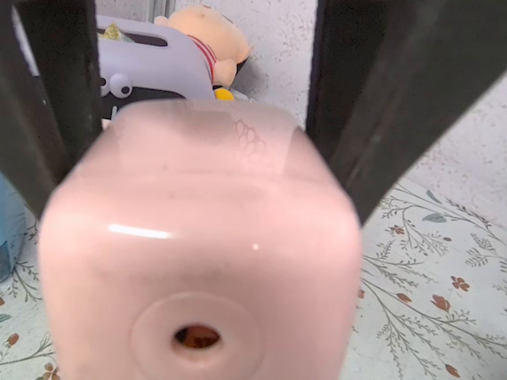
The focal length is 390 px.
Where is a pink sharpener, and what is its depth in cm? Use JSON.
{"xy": [201, 243], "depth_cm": 5.4}
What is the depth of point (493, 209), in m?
0.469
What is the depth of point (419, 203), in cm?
43.8
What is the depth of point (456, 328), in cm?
30.6
